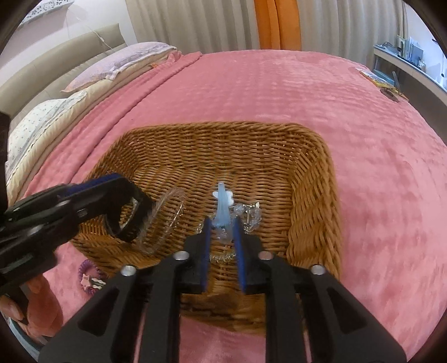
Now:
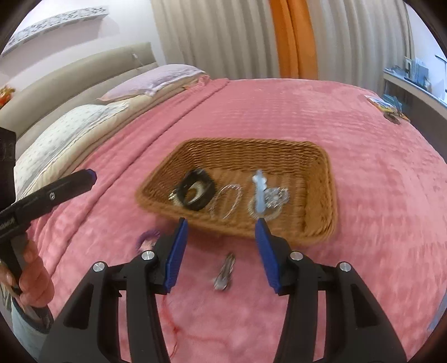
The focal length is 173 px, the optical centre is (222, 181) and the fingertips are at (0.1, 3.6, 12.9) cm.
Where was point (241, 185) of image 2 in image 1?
[193, 192]
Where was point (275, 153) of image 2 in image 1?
[241, 143]
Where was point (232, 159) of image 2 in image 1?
[181, 153]
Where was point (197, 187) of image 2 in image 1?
[132, 201]
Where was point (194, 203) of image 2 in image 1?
[125, 229]
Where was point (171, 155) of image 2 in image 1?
[107, 153]
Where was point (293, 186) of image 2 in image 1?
[271, 194]
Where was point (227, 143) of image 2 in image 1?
[174, 131]
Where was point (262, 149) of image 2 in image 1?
[222, 137]
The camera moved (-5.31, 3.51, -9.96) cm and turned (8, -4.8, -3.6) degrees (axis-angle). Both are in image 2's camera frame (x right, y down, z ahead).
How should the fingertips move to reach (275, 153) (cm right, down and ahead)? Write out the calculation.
In image 1: (241, 143)
Lens distortion: too large to triangulate
Estimated depth: about 29.8 cm
Right of the camera: about 9.4 cm
Down from the camera: about -5.0 cm
Offset = (right, down, depth) - fingertips = (9.4, -5.0, 29.8) - (0.1, 3.6, 12.9) = (9.3, -8.6, 16.9) cm
Between the fingers? no
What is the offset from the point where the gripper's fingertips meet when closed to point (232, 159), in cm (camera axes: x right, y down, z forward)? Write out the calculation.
In image 1: (181, 153)
Lens distortion: small
With the camera's turn undone = (181, 153) rotated by (-8, 4.8, 3.6) degrees = (198, 176)
Disparity in x = 198 - 232 = -34 px
Pixels from centre = 198 - 222 = -24 px
Depth = (focal length * move right - pixels from centre * move ahead) / disparity = (173 * (-5.31) - (-24) * (-9.96)) / (-34) = (-918.63 - 239.04) / (-34) = -1157.67 / (-34) = 34.0 cm
Right of the camera: about 1.9 cm
Down from the camera: about -4.5 cm
Offset = (right, down, depth) - fingertips = (1.9, -4.5, 34.0) - (0.1, 3.6, 12.9) = (1.8, -8.1, 21.1) cm
Between the fingers? no
